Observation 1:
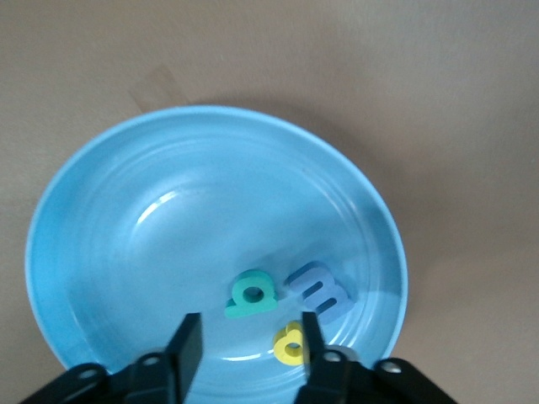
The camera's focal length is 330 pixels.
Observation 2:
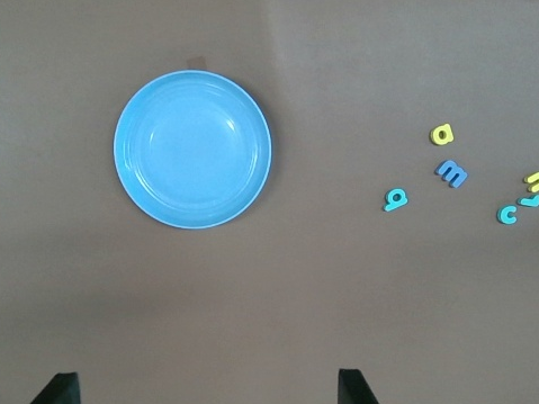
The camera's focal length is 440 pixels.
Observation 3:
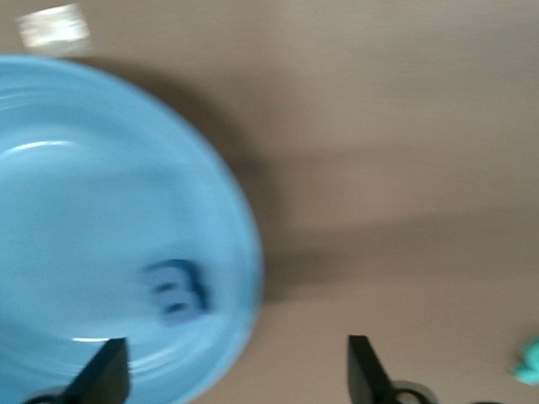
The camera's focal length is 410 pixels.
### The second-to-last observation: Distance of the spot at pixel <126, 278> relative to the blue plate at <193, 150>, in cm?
19.9 centimetres.

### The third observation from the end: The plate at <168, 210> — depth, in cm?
17.6 centimetres.

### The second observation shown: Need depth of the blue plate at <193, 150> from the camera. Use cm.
56.4 centimetres.

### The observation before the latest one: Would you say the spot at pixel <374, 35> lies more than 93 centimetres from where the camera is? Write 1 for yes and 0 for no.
0

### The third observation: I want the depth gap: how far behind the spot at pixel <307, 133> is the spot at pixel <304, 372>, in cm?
5.0 centimetres.

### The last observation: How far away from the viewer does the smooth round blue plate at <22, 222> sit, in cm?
20.4 centimetres.

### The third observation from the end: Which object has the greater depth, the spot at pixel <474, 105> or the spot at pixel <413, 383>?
The spot at pixel <474, 105>.

